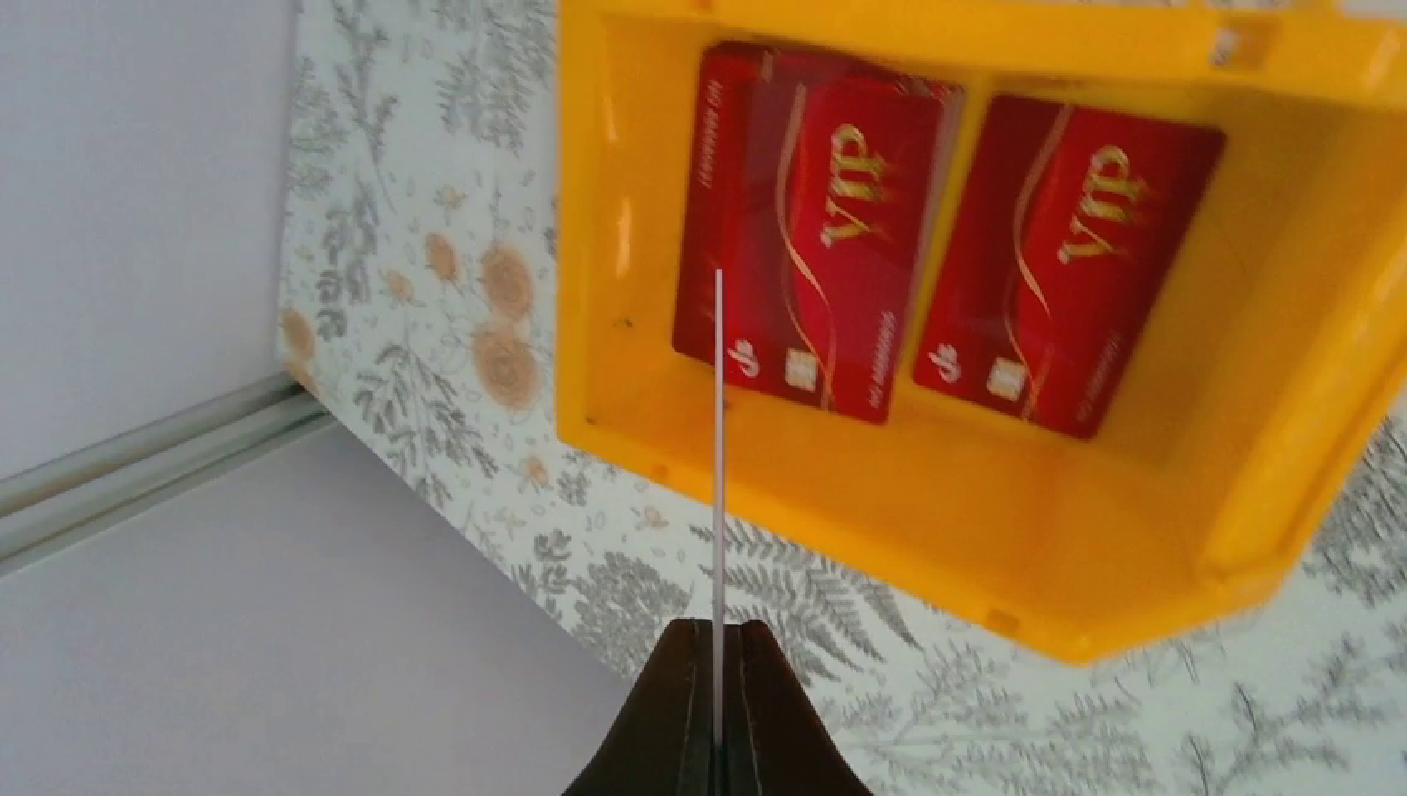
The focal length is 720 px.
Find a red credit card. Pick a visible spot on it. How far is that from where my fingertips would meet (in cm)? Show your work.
Where the fingertips would meet: pixel (720, 655), depth ≈ 9.5 cm
Red credit card: pixel (1087, 181), depth ≈ 17.9 cm
Ahead = object depth − fingertip depth = 17.9 − 9.5 = 8.4 cm
Right of the fingertips ≈ 9.4 cm
Down from the fingertips ≈ -8.8 cm
Total distance = √(ahead² + right² + down²) = √(8.4² + 9.4² + (-8.8)²) = 15.4 cm
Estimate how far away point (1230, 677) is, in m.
0.213
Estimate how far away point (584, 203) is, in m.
0.168
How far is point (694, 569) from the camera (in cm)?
31.2
